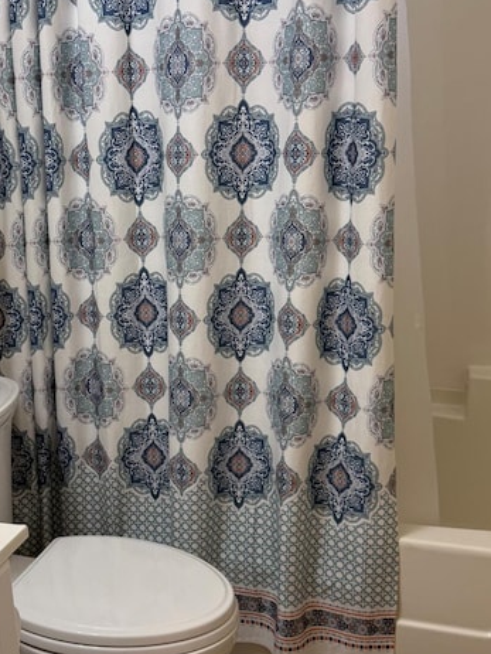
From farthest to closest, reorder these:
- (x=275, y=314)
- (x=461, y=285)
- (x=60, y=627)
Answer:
1. (x=461, y=285)
2. (x=275, y=314)
3. (x=60, y=627)

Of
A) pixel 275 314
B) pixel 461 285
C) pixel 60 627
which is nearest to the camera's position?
pixel 60 627

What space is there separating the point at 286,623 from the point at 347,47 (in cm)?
122

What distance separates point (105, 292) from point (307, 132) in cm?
57

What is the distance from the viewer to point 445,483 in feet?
8.46

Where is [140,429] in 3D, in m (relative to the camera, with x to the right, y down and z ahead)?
(-0.24, 0.24, 1.99)

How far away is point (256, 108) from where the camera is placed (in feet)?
5.73

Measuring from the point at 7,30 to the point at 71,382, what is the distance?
2.59 feet

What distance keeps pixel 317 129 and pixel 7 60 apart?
70 centimetres

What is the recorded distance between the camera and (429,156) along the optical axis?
8.34ft

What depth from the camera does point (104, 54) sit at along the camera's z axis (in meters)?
1.79

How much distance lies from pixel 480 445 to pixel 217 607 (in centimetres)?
121

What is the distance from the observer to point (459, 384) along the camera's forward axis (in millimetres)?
2635

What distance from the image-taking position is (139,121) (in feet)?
5.98

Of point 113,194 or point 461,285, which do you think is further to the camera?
point 461,285

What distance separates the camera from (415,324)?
6.07 feet

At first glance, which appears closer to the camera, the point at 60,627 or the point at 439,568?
the point at 60,627

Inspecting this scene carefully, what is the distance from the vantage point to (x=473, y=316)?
8.49 ft

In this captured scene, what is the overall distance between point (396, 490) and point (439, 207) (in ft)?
3.18

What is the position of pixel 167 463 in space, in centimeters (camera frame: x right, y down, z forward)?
(-18, 31, 199)

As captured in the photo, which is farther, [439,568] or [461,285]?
[461,285]

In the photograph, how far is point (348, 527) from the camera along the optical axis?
1884mm

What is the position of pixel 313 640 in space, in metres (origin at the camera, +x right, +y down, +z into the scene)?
(0.15, 0.71, 2.00)
